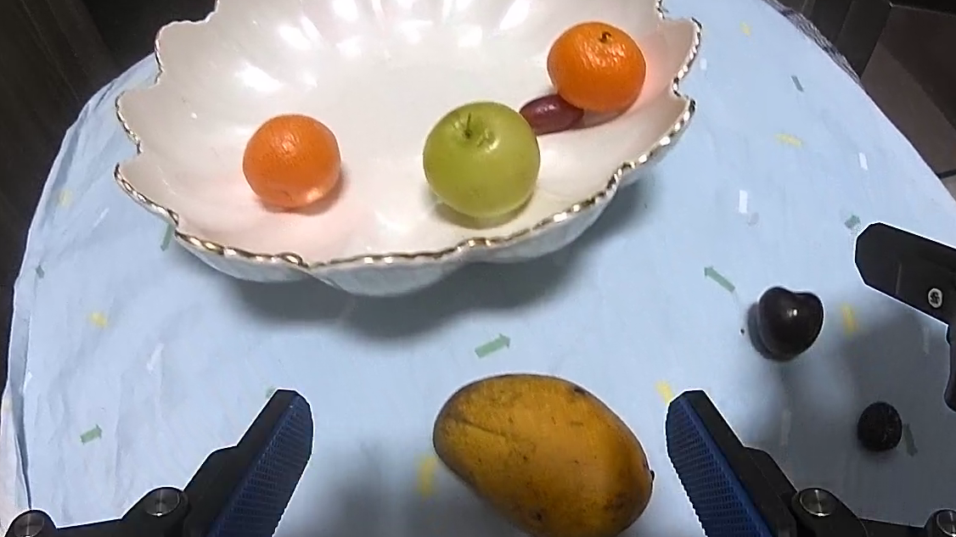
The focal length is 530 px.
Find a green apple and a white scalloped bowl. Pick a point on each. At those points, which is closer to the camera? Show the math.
Green apple: pixel (483, 160), depth ≈ 19.9 cm
White scalloped bowl: pixel (374, 34), depth ≈ 31.0 cm
Compare the depths: 19.9 < 31.0
Closer to the camera: green apple
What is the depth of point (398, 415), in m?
0.19
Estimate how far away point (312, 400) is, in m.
0.19
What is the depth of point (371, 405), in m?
0.19
